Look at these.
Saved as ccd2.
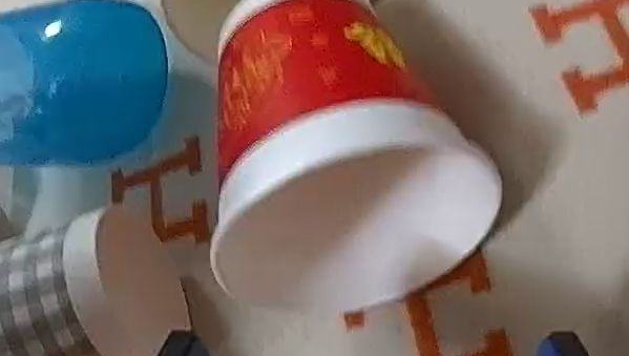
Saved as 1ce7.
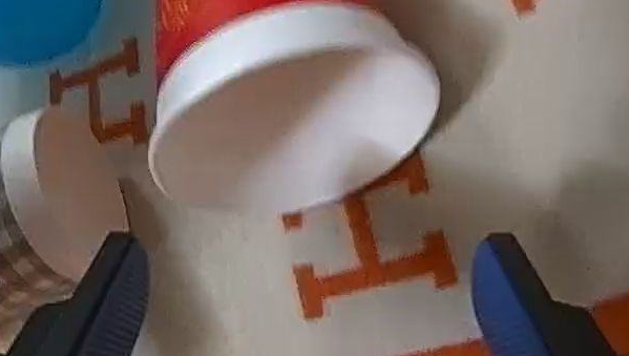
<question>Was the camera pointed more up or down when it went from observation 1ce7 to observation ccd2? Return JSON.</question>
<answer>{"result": "up"}</answer>
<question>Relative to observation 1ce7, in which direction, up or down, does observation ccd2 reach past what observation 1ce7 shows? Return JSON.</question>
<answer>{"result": "up"}</answer>
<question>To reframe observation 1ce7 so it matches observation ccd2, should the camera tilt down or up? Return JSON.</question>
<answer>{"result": "up"}</answer>
